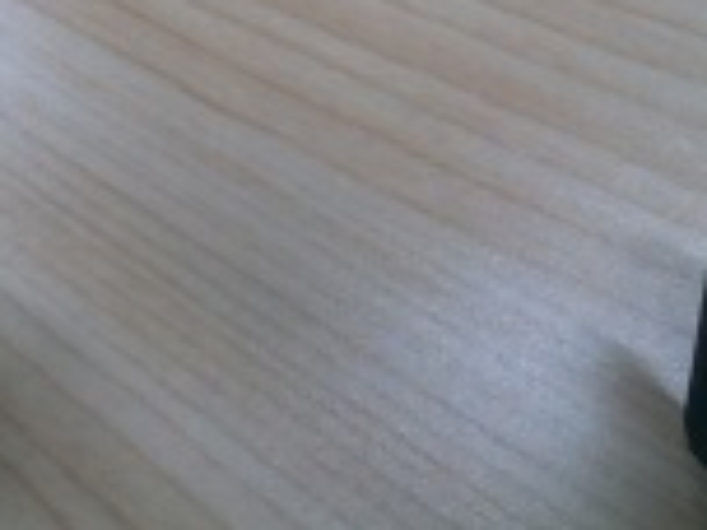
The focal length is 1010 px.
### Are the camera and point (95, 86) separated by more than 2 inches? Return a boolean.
true

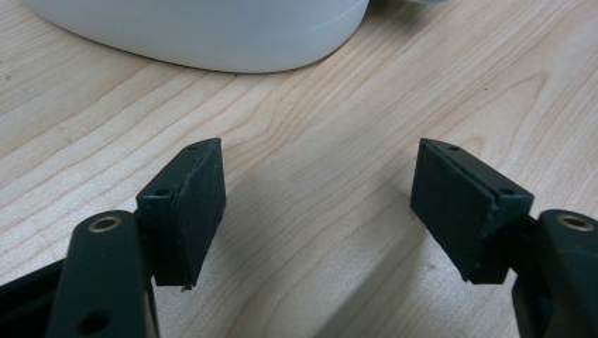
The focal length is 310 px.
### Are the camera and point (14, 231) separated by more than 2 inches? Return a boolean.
true

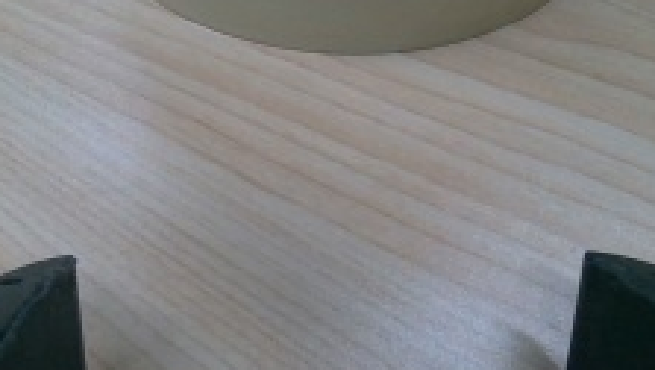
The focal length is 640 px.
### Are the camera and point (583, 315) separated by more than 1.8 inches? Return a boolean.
true

